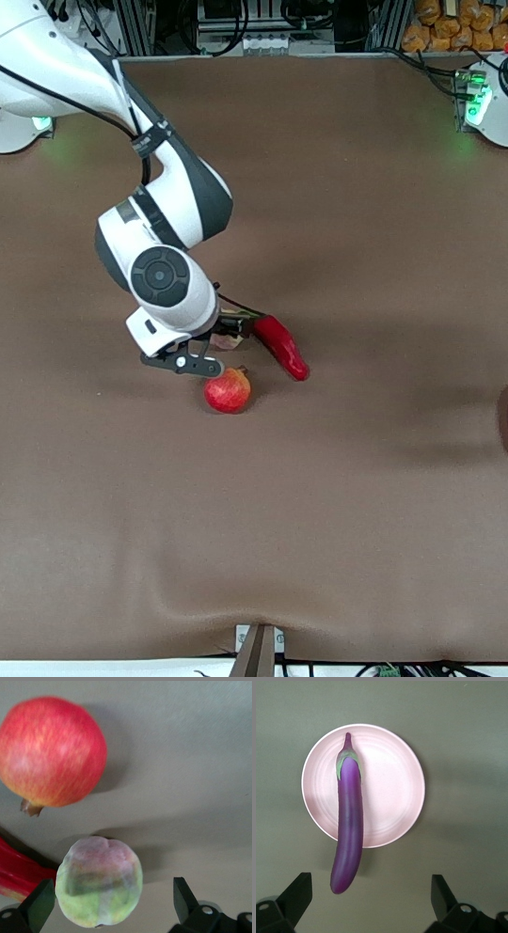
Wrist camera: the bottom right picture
### Depth reading at the pink plate seen at column 393, row 786?
33.3 centimetres

### Depth reading at the spot at pixel column 463, row 829?
34.3 centimetres

### Depth reading at the spot at pixel column 395, row 728?
31.7 centimetres

### Depth reading at the spot at pixel column 437, row 888?
13.0 centimetres

### Depth reading at the spot at pixel column 410, row 834?
35.8 centimetres

### Depth reading at the spot at pixel column 345, row 702?
31.6 centimetres

